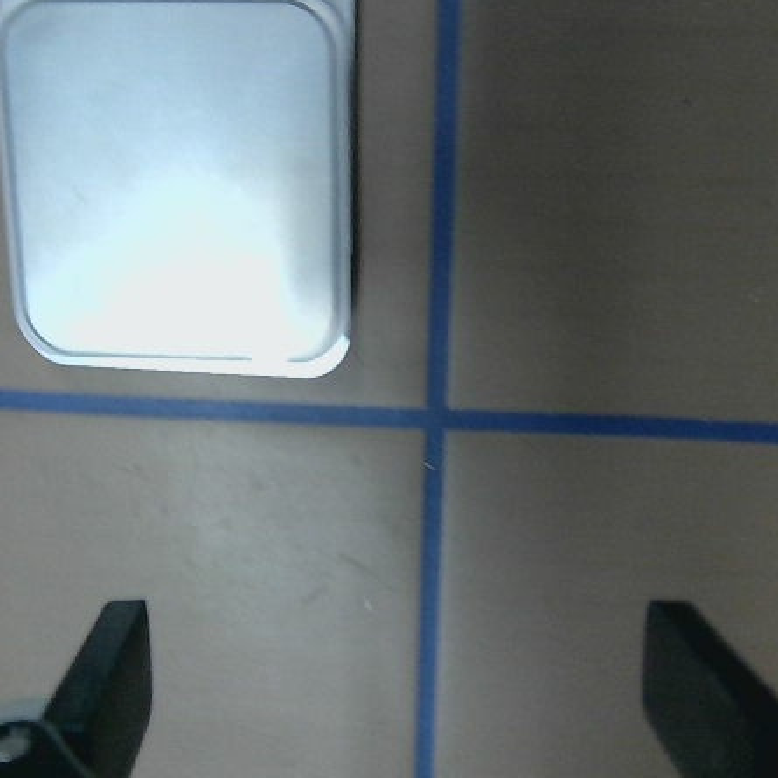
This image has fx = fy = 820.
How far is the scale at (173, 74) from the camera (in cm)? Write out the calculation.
Physical span ≈ 15.3 cm
Edges: (2, 158), (352, 158)
Apparent span = 352 - 2 = 350 px
Depth = focal length * physical span / apparent span = 820 * 15.3 / 350 = 35.8 cm
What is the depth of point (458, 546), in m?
0.413
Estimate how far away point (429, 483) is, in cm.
40.5
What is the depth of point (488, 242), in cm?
37.6
